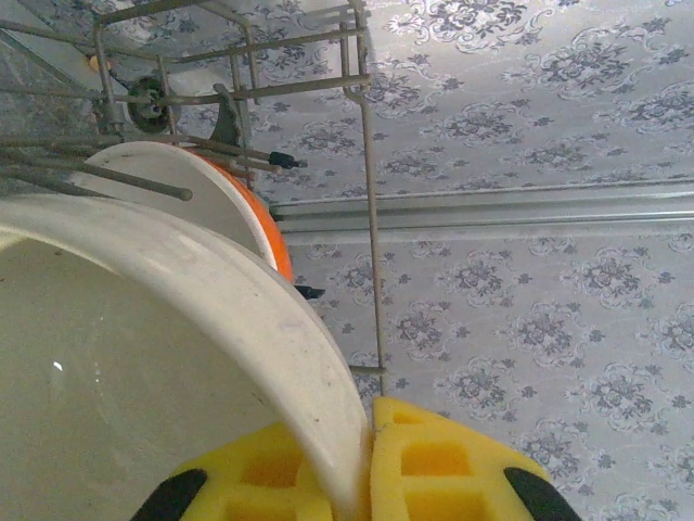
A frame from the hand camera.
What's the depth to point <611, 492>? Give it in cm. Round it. 38 cm
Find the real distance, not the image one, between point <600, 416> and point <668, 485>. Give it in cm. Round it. 7 cm
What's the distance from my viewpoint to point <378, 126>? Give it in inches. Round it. 14 in
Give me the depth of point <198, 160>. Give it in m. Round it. 0.15 m
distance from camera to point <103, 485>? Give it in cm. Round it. 11 cm
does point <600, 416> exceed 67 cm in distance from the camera no
